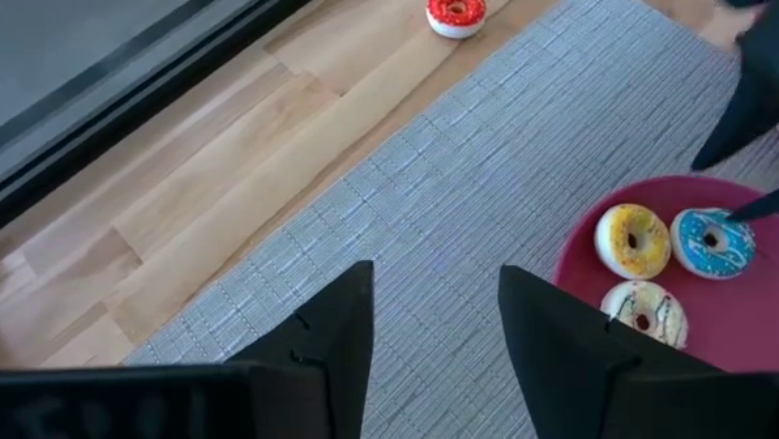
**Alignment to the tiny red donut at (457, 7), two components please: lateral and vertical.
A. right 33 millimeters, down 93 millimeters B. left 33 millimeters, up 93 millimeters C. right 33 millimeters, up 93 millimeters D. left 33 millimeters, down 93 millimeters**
C

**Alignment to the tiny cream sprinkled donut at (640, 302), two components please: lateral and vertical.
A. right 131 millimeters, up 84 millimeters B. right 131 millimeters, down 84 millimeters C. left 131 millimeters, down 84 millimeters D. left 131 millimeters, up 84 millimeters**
B

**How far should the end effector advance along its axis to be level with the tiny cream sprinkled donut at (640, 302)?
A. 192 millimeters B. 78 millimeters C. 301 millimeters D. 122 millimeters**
D

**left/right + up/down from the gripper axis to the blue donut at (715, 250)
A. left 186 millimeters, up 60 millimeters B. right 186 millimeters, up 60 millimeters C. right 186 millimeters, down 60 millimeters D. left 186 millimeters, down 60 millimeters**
C

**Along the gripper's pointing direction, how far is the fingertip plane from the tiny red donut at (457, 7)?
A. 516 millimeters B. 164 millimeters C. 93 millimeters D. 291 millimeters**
D

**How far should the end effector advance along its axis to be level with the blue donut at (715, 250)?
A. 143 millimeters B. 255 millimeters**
A

